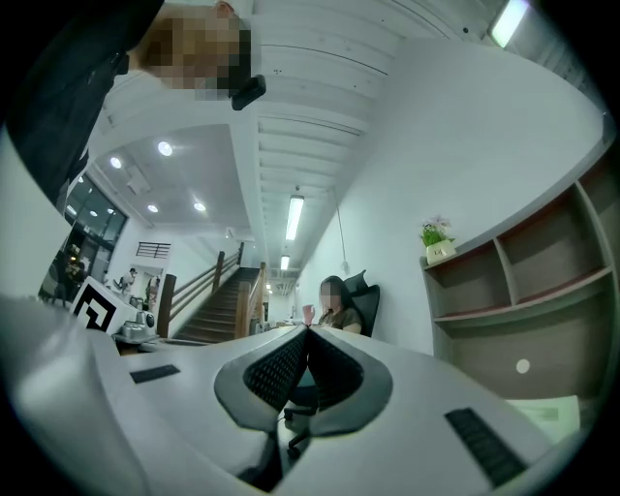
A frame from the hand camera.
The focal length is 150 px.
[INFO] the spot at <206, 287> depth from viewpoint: 3.1 m.
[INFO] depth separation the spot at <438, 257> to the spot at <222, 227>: 2.7 m.
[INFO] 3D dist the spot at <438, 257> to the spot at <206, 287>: 4.1 m.
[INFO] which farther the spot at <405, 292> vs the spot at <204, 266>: The spot at <204, 266>.
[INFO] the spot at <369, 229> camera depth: 1.2 m.
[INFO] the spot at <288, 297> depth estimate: 4.2 m.
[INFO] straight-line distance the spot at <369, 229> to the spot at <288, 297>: 3.6 m.
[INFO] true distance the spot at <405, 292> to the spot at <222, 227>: 3.7 m.
